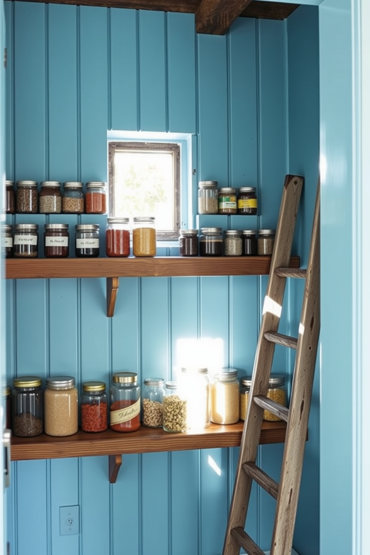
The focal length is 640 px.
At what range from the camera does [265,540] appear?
2607mm

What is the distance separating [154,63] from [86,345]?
111cm

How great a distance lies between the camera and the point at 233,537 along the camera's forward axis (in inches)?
89.1

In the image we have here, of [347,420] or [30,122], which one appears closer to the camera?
[347,420]

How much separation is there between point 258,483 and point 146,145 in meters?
1.36

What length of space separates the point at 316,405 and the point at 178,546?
2.60 ft

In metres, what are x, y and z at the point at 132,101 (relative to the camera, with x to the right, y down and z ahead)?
(-0.20, -0.67, 2.43)

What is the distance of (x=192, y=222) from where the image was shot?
2.53 meters

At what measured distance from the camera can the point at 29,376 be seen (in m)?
2.34

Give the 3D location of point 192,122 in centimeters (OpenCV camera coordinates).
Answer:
(3, -60, 249)

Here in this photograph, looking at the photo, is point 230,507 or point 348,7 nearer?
point 348,7

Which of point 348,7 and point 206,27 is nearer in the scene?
point 348,7

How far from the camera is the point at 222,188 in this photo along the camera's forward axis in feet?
8.02

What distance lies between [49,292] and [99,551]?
1.01 meters

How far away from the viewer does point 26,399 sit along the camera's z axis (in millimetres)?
2248

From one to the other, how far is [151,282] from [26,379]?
59 centimetres

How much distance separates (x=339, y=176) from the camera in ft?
4.93

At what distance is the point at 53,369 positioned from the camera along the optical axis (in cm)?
240

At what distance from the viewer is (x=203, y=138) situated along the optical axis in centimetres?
251

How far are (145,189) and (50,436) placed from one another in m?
1.02

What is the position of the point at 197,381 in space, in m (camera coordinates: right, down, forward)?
(0.05, 0.38, 2.39)

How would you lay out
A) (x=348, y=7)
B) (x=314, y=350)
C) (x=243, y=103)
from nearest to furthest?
(x=348, y=7) → (x=314, y=350) → (x=243, y=103)

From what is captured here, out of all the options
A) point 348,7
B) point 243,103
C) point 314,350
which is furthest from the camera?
point 243,103
